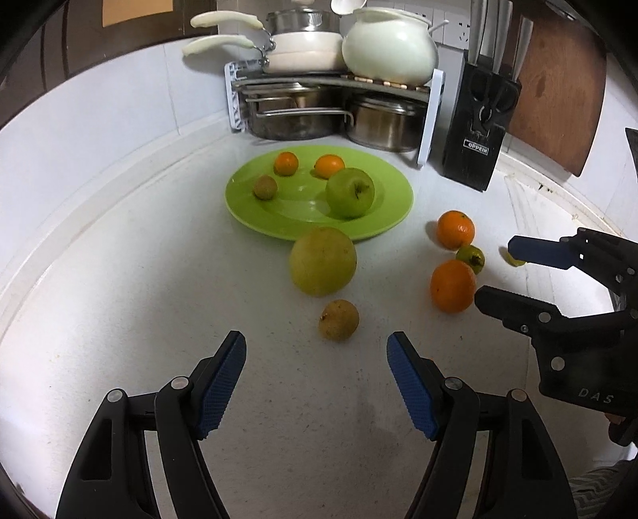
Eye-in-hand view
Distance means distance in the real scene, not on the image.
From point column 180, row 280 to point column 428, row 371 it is 21.0 centimeters.
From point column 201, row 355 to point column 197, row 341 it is 1.2 centimeters.
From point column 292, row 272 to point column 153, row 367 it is 13.3 centimeters.
